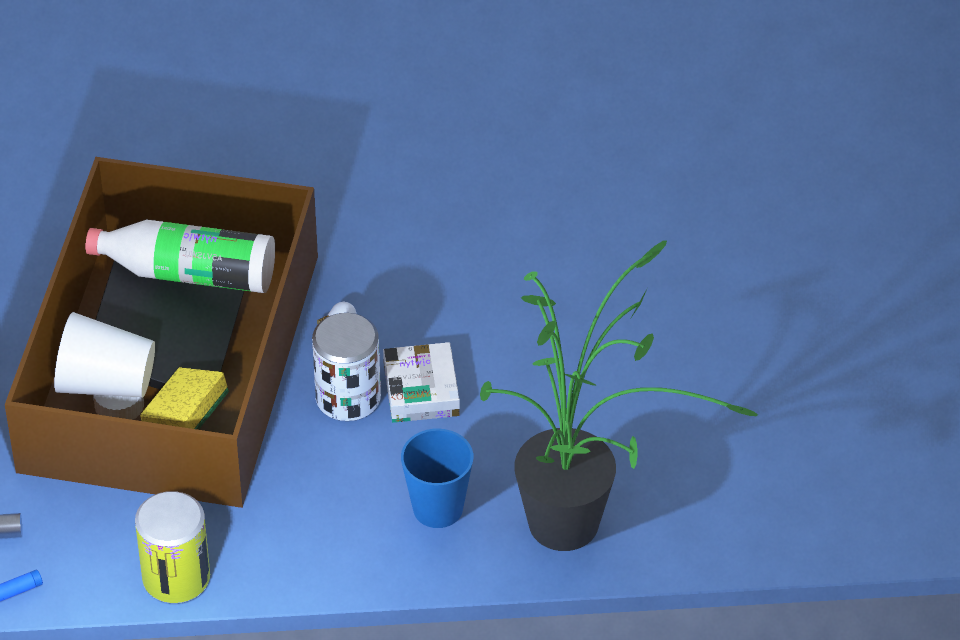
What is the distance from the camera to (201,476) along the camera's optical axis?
3.838 metres

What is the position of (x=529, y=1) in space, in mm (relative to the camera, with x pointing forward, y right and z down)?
(4393, 62, -401)

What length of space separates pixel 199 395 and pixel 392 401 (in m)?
0.221

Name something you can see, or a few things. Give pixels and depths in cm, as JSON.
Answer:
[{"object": "bottle", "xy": [189, 254], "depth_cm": 392.8}]

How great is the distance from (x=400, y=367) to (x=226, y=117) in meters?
0.479

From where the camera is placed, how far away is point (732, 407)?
3.551 metres

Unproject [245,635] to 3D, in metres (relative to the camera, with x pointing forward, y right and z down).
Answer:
(4.704, -0.316, 0.425)

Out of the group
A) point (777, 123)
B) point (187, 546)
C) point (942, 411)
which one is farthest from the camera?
point (777, 123)

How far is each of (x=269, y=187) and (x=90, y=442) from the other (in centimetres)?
39.4

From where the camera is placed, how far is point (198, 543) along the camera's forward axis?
3.722 m

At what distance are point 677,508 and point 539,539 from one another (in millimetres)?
161

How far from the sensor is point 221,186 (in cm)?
404.1

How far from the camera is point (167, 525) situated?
146.14 inches

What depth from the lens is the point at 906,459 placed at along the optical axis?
12.827ft

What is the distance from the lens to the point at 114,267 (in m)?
3.983

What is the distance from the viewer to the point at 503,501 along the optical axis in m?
3.872

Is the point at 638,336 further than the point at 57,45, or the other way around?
the point at 57,45

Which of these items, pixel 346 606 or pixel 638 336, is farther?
pixel 638 336
